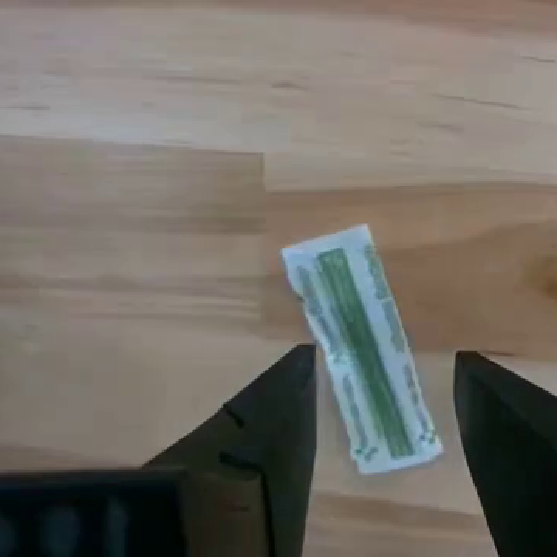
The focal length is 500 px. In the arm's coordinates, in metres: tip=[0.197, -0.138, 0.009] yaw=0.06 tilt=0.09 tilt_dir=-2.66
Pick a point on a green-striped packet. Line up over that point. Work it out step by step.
Green-striped packet: at (361, 348)
Spot straight below the gripper: (391, 353)
Gap right in the image: about -0.007 m
Gap up in the image: about 0.000 m
Image right, in the arm's axes = (cos(yaw), sin(yaw)) = (cos(0.06), sin(0.06)) = (0.998, 0.060)
Image up, in the arm's axes = (-sin(yaw), cos(yaw)) = (-0.060, 0.998)
Move = gap right * image right + gap up * image up = -0.007 * (0.998, 0.060) + 0.000 * (-0.060, 0.998) = (-0.007, 0.000) m
Goal = tip + move = (0.197, -0.138) + (-0.007, 0.000) = (0.190, -0.138) m
Distance to move = sqrt((-0.007)^2 + 0.000^2) = 0.007 m
Lined up before moving (within 0.02 m)? 0.007 < 0.02, so yes
